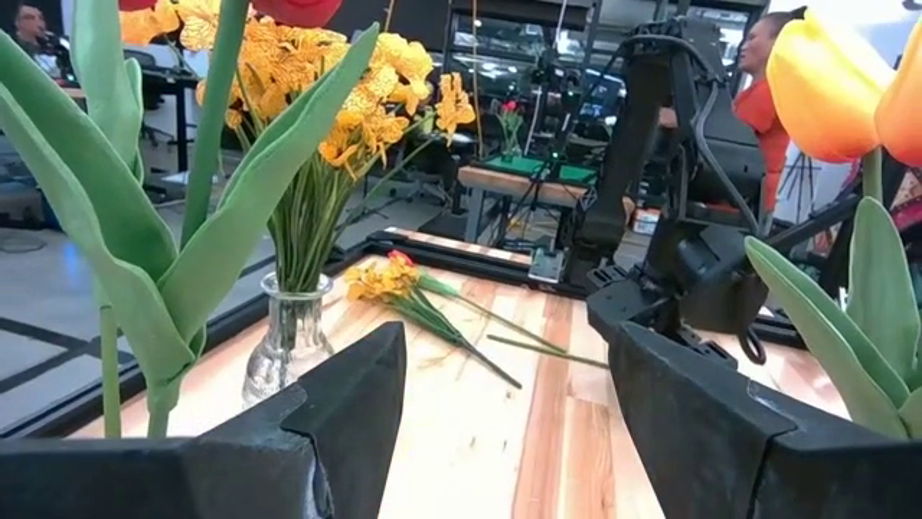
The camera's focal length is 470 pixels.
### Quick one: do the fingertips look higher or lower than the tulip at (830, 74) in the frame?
Lower.

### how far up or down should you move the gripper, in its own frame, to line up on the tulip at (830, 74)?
62 millimeters up.

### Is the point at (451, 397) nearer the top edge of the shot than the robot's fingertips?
No.

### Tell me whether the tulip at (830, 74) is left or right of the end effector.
Right.

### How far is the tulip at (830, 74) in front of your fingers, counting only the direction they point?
53 millimeters.

